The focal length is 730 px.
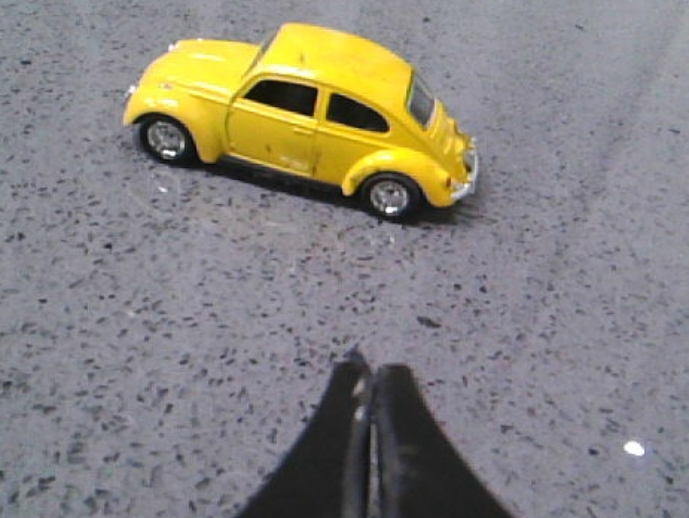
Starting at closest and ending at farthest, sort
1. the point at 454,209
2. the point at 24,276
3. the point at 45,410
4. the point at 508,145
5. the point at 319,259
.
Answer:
the point at 45,410 → the point at 24,276 → the point at 319,259 → the point at 454,209 → the point at 508,145

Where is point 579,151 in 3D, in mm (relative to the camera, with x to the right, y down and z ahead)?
(91, -41, 275)

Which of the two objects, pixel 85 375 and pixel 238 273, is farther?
pixel 238 273

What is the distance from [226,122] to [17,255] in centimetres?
6.7

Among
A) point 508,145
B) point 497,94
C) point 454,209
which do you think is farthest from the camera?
point 497,94

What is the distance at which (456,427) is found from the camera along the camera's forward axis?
0.167 meters

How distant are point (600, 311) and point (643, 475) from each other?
0.173ft

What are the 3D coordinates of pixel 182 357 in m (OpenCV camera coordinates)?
(-0.037, 0.022, 0.169)

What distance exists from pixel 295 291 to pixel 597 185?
12.9 centimetres

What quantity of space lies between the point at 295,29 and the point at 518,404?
0.127m

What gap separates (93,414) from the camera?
15.4 cm

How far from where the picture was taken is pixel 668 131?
30.2 cm

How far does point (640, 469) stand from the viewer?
0.167m

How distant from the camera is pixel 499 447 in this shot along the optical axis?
165mm

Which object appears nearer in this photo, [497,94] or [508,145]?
[508,145]

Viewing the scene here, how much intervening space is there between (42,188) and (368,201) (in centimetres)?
9.1

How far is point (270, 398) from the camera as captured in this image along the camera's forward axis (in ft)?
0.540

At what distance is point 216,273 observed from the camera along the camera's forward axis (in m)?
0.191

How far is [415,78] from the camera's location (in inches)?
8.72

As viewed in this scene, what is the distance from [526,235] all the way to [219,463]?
0.401 ft

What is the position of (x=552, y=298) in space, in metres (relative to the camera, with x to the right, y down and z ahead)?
(0.060, 0.011, 0.207)

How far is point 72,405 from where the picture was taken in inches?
6.11

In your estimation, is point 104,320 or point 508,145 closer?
point 104,320
